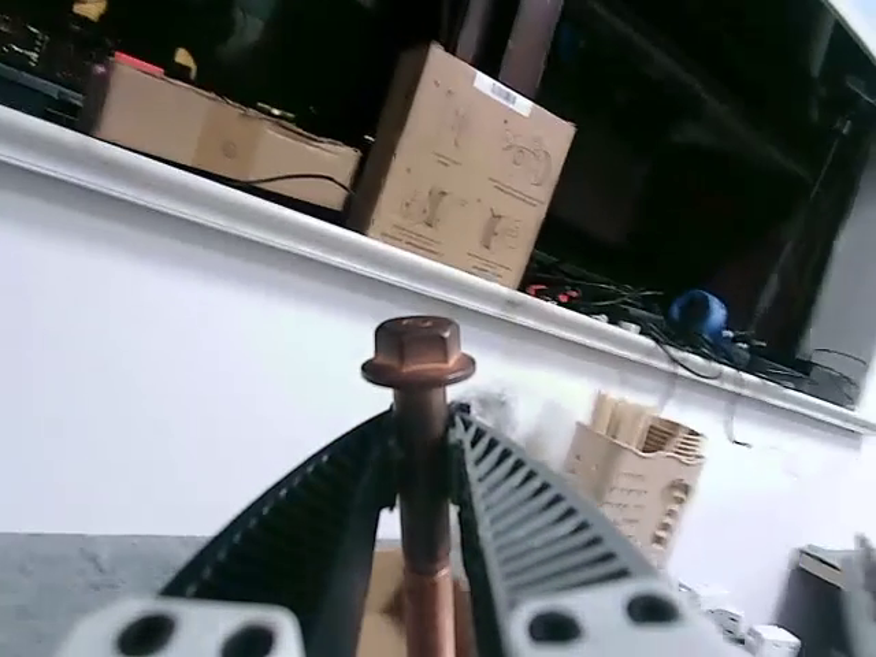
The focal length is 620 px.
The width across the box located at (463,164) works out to 225 mm.
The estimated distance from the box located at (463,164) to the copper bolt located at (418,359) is 606 mm.
